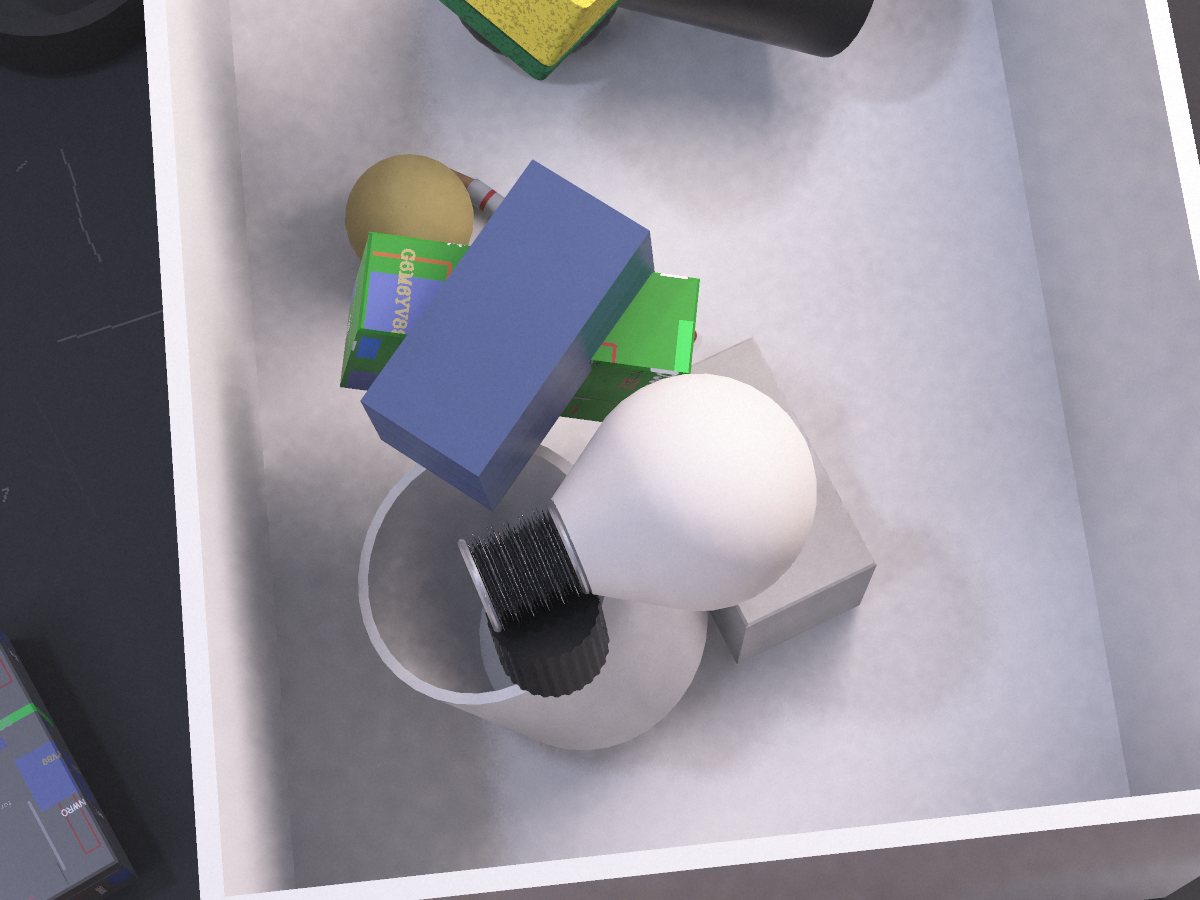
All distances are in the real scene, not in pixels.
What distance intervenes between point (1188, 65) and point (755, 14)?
163mm

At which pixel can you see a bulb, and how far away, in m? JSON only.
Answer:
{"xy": [664, 506], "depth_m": 0.606}

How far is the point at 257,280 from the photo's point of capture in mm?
804

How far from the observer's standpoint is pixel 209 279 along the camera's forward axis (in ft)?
2.243

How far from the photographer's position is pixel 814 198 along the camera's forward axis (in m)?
0.813

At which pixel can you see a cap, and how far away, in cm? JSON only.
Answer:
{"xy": [554, 644], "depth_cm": 63.5}

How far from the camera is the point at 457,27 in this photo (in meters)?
0.831

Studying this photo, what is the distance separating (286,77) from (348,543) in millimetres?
159

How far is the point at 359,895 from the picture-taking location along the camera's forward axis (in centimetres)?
58.0

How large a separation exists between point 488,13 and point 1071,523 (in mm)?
245

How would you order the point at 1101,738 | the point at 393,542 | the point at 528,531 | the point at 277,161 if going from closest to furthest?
the point at 528,531 → the point at 393,542 → the point at 1101,738 → the point at 277,161

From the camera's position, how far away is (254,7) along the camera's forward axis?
32.77 inches

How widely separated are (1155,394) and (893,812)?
156 mm

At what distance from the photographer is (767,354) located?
79.7 cm

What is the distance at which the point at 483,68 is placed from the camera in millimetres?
826

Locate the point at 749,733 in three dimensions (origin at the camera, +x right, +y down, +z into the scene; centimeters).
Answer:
(4.5, 8.5, 76.1)

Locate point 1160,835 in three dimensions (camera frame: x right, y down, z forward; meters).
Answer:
(0.136, 0.094, 0.616)

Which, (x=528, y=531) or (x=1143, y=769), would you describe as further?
(x=1143, y=769)

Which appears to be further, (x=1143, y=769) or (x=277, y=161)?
(x=277, y=161)
